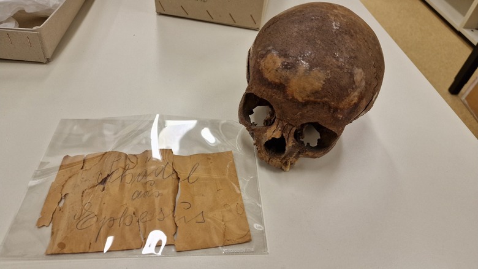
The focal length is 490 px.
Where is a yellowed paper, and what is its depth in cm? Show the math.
Location: (143, 202)
Edge pixels: (44, 206), (241, 199)
Apparent size = sqrt((241 - 44)**2 + (206 - 199)**2) = 197 px
Physical size ~ 17.2 cm
Distance from the camera = focal length * physical size / apparent size = 490 * 17.2 / 197 = 42.8 cm
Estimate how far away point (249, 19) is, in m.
0.634
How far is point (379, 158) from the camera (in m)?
0.499
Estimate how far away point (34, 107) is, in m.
0.502
